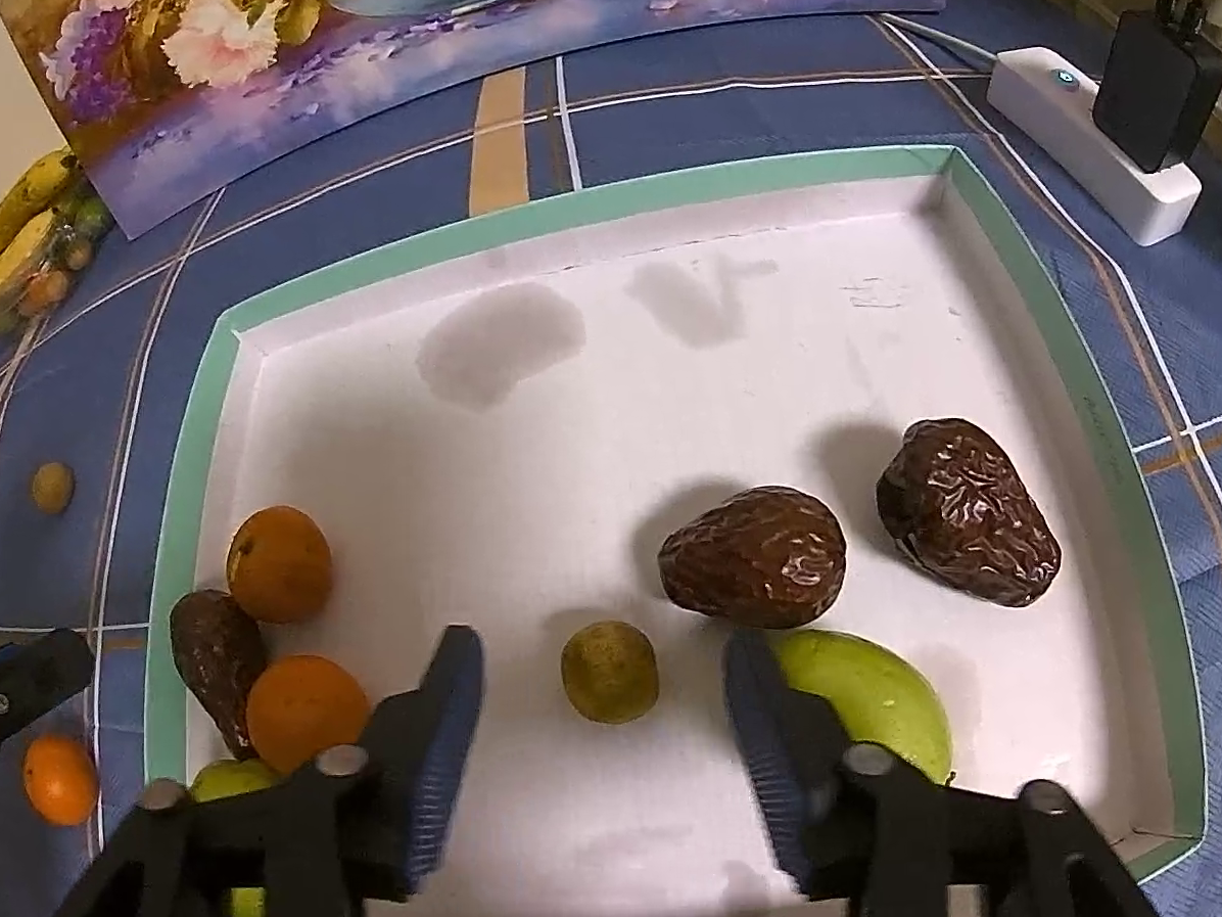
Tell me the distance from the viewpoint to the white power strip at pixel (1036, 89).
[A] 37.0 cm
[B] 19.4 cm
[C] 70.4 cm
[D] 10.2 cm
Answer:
B
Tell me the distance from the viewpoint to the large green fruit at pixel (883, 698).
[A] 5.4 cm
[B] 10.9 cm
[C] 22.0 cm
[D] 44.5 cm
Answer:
B
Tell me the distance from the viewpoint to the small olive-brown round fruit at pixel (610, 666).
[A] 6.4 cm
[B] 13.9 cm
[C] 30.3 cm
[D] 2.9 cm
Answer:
B
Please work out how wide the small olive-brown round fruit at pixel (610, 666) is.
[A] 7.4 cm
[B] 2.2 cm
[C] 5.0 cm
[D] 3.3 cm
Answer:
B
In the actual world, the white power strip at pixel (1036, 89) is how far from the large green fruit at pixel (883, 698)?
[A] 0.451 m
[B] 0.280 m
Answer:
B
